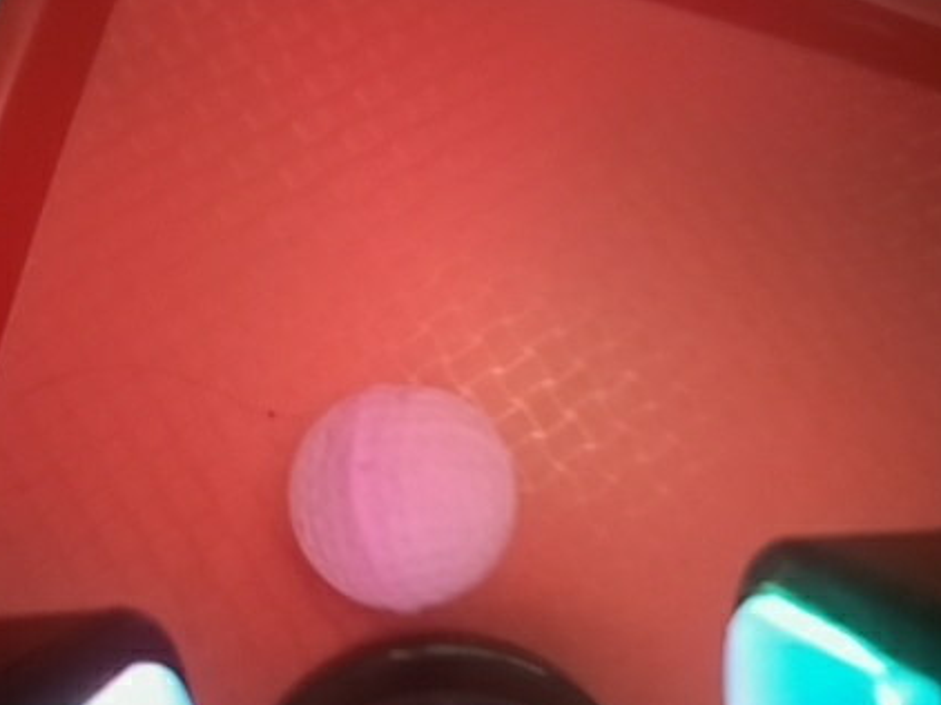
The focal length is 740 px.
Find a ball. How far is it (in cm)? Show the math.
Location: (404, 476)
Opposite edges: (290, 499), (516, 499)
Apparent span = 516 - 290 = 226 px
Real span ≈ 4.0 cm
Distance from the camera = focal length · real span / apparent span = 740 · 4.0 / 226 = 13.1 cm
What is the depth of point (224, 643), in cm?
14.8
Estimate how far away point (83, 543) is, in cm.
14.8
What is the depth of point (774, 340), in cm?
16.9
